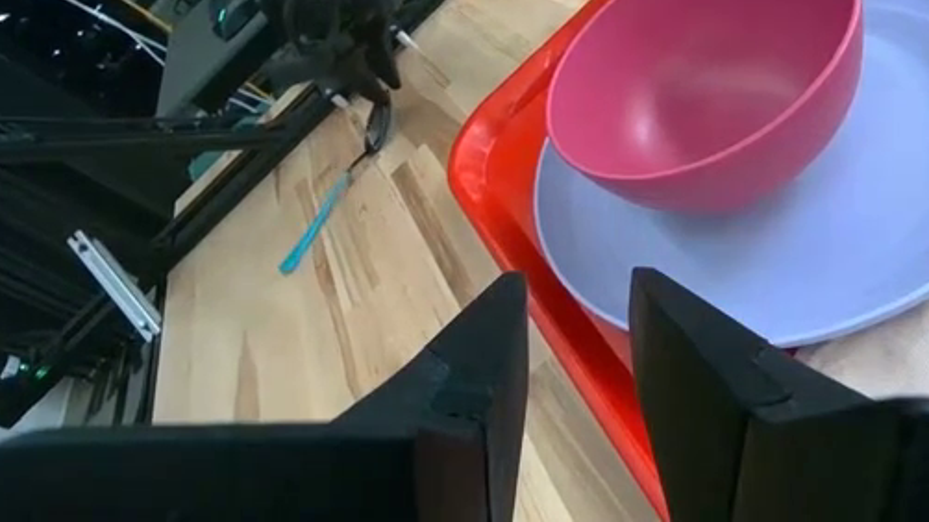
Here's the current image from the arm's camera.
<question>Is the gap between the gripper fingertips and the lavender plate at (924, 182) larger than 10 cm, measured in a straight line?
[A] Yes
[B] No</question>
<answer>[A]</answer>
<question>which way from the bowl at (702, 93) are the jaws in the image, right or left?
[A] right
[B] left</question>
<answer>[B]</answer>
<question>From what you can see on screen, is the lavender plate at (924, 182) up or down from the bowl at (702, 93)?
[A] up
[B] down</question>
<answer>[B]</answer>
